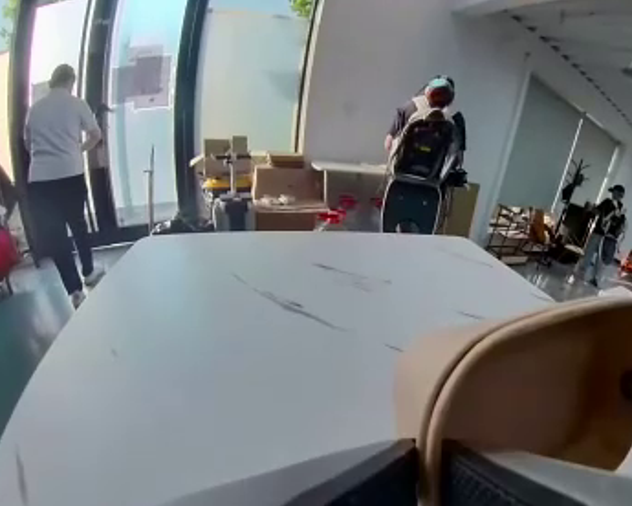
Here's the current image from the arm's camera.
[INFO] deeper of pixel <295, 402> and pixel <380, 187>: Pixel <380, 187>
[INFO] pixel <629, 189> depth (from camera): 297 cm
[INFO] pixel <588, 286>/pixel <587, 182> farther from lens: Pixel <587, 182>
[INFO] spatial distance pixel <587, 182> to pixel <332, 167>: 435 cm
[INFO] viewer distance to pixel <332, 167>: 197 cm
[INFO] pixel <328, 274> range from camera: 41 cm
